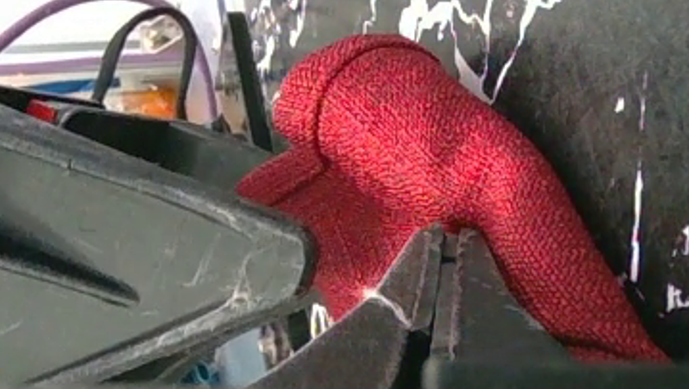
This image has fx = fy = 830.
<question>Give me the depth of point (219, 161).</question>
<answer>228 millimeters</answer>
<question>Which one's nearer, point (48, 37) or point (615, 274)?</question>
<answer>point (615, 274)</answer>
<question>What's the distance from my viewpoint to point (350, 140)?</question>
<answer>153 millimeters</answer>
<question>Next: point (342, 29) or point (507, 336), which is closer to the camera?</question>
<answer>point (507, 336)</answer>
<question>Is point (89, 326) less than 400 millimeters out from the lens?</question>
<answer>yes</answer>
